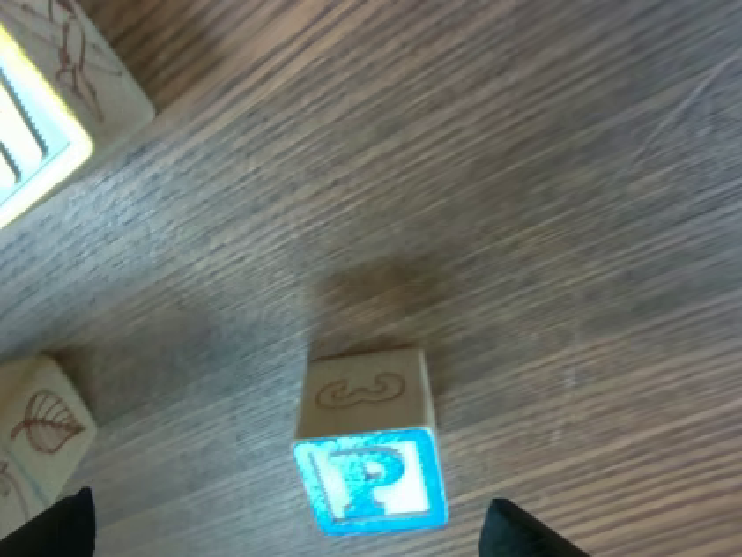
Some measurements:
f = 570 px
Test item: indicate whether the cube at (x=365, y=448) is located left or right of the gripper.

right

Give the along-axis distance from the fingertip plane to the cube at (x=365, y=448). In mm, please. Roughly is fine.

about 25 millimetres

